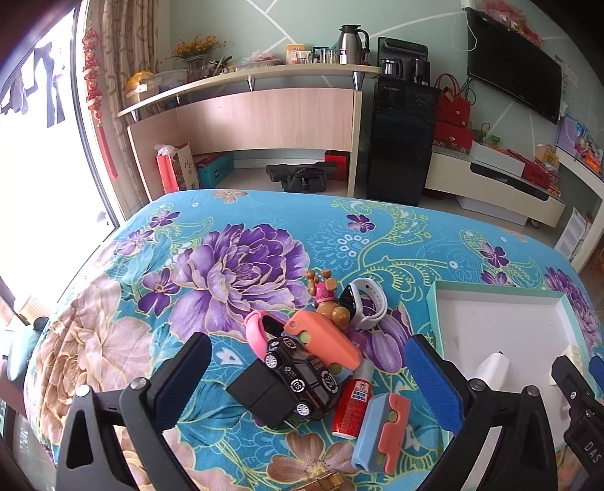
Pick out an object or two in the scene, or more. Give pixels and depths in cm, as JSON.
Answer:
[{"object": "figurine", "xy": [326, 298], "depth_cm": 22.2}]

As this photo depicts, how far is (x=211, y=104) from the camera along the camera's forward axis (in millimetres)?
1123

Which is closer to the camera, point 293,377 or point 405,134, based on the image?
point 293,377

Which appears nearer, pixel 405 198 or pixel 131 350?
pixel 131 350

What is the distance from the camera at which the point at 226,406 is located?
0.560 feet

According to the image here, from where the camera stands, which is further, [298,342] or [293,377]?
[298,342]

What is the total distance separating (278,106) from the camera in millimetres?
1114

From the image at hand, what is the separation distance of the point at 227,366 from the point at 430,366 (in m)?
0.18

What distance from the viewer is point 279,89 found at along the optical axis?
1035mm

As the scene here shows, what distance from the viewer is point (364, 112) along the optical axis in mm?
1114

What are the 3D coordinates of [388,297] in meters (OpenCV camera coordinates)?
(0.097, 0.037, 0.262)

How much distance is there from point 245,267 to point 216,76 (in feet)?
2.97

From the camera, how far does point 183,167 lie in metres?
1.14

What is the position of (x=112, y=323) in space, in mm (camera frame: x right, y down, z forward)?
(-252, 74, 217)

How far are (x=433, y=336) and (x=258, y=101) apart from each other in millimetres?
1436

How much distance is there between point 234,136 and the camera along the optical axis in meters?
1.29

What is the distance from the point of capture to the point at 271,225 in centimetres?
35.6

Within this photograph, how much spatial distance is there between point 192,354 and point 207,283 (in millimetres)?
199
